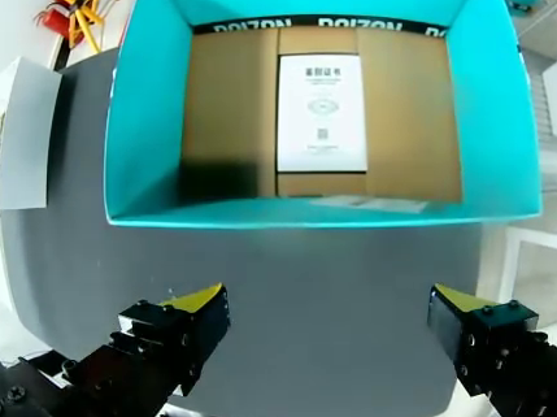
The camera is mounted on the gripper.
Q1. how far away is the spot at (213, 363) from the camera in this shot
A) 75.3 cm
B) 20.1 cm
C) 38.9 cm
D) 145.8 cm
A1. C) 38.9 cm

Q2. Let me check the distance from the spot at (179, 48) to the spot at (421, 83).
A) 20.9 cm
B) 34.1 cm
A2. B) 34.1 cm

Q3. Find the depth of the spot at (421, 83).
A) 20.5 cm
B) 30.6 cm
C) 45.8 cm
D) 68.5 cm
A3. B) 30.6 cm

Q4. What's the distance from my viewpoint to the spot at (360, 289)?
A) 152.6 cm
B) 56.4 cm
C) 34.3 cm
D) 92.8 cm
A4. C) 34.3 cm

